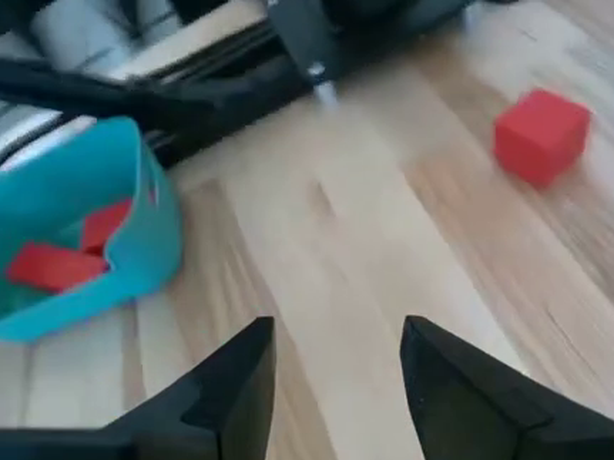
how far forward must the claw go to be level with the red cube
approximately 114 mm
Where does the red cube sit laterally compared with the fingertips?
right: 99 mm
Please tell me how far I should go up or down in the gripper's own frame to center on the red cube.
up: 36 mm
